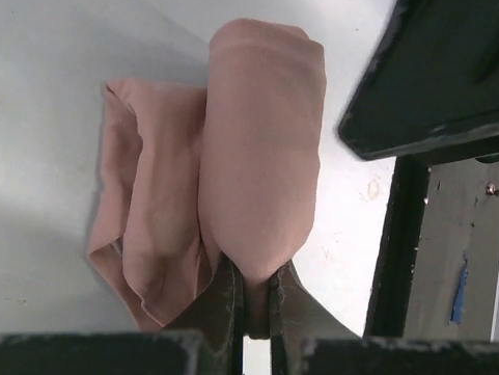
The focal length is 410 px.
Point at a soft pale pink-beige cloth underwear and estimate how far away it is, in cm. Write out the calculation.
Location: (210, 169)
Opposite edges: (101, 164), (315, 187)
Apparent span = √((315 - 101)² + (187 - 164)²) = 215 px
Physical span ≈ 6.8 cm
Distance = focal length × physical span / apparent span = 410 × 6.8 / 215 = 13.0 cm
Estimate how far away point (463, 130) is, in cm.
8.4
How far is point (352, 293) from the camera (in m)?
0.211
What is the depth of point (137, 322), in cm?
13.3
